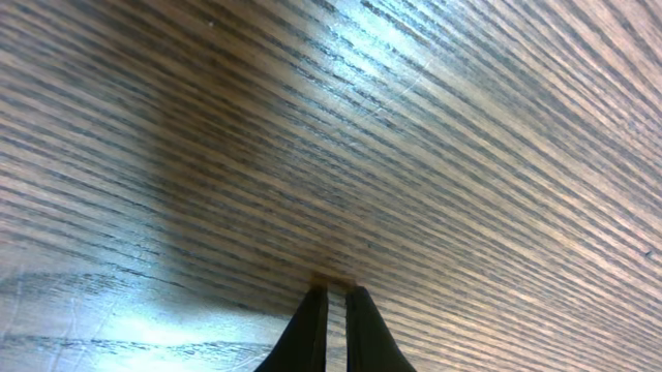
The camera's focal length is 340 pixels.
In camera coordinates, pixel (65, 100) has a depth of 2.6 inches.
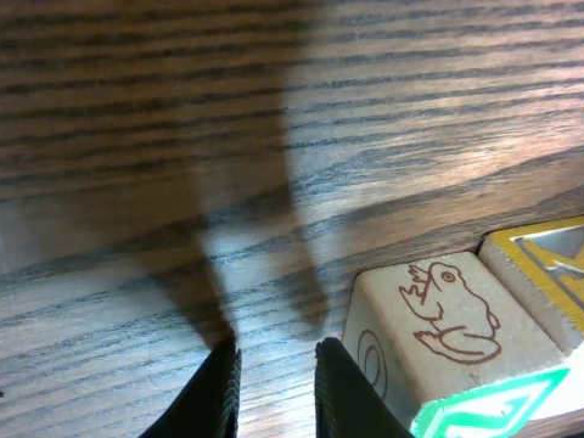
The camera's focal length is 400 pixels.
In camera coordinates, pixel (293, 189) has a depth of 2.8 inches.
